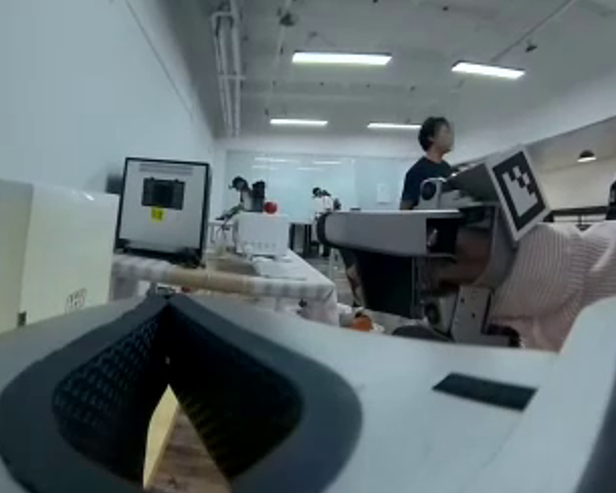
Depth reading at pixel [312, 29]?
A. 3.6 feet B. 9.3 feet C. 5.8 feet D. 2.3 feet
B. 9.3 feet
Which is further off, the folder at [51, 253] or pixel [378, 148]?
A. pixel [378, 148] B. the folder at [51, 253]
A. pixel [378, 148]
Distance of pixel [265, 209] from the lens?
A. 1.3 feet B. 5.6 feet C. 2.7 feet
B. 5.6 feet
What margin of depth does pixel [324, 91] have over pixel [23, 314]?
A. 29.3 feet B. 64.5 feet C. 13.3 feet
C. 13.3 feet
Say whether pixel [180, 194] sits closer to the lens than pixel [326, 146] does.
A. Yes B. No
A. Yes
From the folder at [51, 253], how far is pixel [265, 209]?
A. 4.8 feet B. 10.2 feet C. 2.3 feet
A. 4.8 feet
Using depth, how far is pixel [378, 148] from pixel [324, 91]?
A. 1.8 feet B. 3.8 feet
B. 3.8 feet
